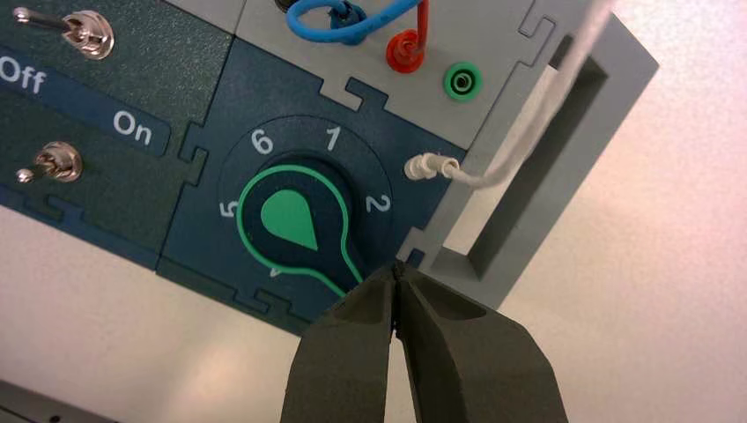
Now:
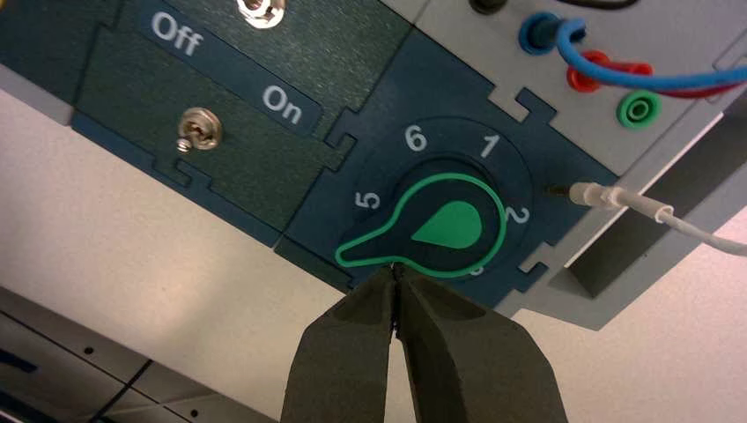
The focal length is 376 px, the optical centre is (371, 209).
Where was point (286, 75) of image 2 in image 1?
[130, 99]
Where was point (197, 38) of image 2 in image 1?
[41, 76]
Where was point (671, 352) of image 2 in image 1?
[624, 334]
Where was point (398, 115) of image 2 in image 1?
[241, 122]
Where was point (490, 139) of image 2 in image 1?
[332, 132]
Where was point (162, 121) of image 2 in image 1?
[24, 159]
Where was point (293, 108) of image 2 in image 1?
[143, 130]
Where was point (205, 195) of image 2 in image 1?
[80, 226]
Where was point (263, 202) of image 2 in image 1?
[135, 225]
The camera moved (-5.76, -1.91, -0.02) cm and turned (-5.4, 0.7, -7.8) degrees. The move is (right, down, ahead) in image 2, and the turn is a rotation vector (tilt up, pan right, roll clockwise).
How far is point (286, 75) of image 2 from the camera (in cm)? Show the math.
In image 1: (130, 99)
Lens distortion: small
Corrected for the turn = (130, 99) rotated by (5.4, -0.7, 7.8) degrees = (135, 24)
Shift in x = 135 - 286 = -151 px
Pixels from centre = 135 - 371 = -236 px
Depth = (focal length · move right - pixels from centre · move ahead) / shift = (376 · (-5.76) - (-236) · (-0.02)) / (-151) = (-2165.76 - 4.72) / (-151) = -2170.48 / (-151) = 14.4 cm
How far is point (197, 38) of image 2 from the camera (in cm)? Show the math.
In image 1: (41, 76)
Lens distortion: small
Corrected for the turn = (41, 76) rotated by (5.4, -0.7, 7.8) degrees = (42, -14)
Shift in x = 42 - 197 = -155 px
Pixels from centre = 42 - 371 = -329 px
Depth = (focal length · move right - pixels from centre · move ahead) / shift = (376 · (-5.76) - (-329) · (-0.02)) / (-155) = (-2165.76 - 6.58) / (-155) = -2172.34 / (-155) = 14.0 cm
